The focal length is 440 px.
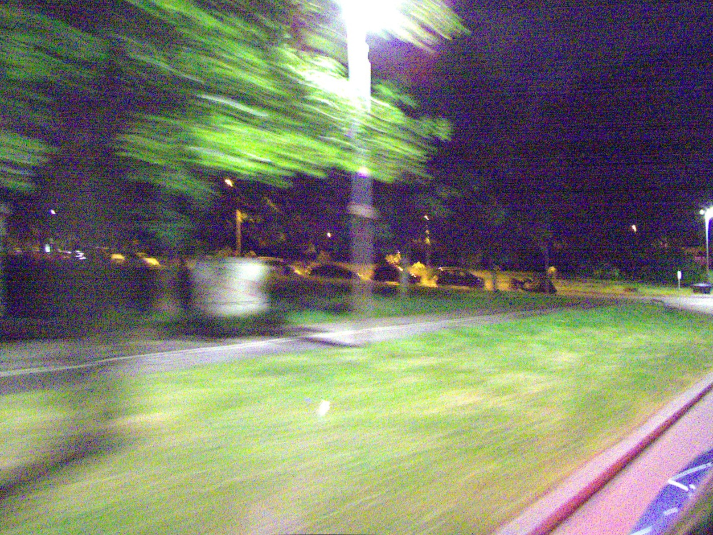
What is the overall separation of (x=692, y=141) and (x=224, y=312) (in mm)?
52363

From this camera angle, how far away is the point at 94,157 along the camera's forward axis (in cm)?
284

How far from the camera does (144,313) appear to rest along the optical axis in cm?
1064

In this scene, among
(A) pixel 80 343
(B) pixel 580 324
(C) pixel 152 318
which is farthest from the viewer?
(B) pixel 580 324

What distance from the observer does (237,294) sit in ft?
40.0

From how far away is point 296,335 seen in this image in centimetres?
948

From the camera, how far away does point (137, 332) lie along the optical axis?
377 inches

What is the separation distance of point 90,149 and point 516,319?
1147cm

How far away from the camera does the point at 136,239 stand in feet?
39.9

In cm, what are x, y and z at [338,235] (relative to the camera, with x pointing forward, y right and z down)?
(1920, -82, -133)

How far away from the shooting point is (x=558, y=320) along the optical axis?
12139mm

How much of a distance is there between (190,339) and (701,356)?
351 inches

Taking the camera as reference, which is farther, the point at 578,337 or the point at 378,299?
the point at 378,299

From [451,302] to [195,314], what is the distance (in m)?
10.4

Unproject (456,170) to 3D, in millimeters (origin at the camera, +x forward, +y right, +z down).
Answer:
(16437, 3642, -3396)

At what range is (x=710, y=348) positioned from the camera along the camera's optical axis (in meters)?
8.62

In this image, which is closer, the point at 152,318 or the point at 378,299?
the point at 152,318

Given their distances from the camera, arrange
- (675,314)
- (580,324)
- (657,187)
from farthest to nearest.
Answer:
(657,187) > (675,314) > (580,324)

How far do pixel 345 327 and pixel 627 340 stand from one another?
5999 mm

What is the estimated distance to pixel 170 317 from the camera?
417 inches

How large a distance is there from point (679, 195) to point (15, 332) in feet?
186

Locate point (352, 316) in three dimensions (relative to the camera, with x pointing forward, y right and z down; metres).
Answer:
(13.00, -0.14, 1.38)

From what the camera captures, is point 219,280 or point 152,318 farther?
point 219,280
